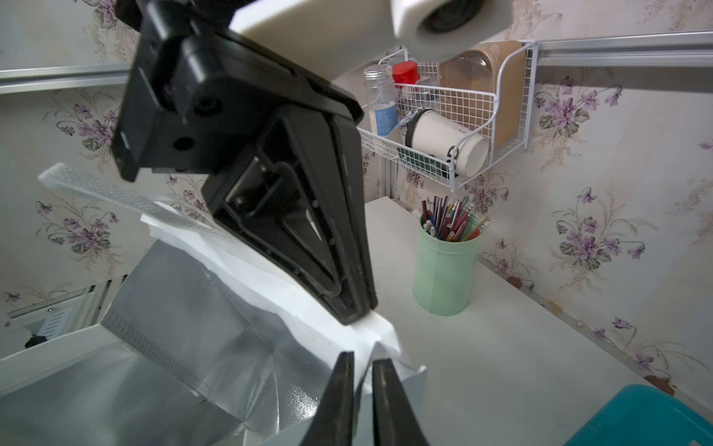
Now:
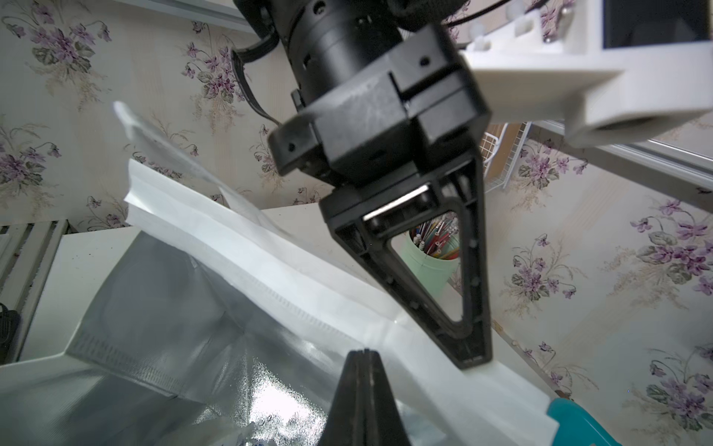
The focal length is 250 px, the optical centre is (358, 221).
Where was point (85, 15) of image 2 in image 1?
[112, 102]
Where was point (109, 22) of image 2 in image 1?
hidden
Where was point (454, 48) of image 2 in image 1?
moved
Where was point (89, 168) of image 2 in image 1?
[140, 225]
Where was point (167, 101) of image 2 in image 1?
hidden
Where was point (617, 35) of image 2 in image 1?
moved
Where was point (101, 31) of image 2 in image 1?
hidden
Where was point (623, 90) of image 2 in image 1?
out of view
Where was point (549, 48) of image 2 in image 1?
out of view
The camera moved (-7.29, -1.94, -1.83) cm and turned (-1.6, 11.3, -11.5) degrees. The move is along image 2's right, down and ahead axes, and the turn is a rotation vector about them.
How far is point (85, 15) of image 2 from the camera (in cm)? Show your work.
Match in image 1: (112, 102)
Lens distortion: small, but non-square pixels can throw off triangulation
Estimated depth ≈ 38.7 cm
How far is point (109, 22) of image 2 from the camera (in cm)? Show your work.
Match in image 1: hidden, so can't triangulate
Estimated depth ≈ 40.2 cm
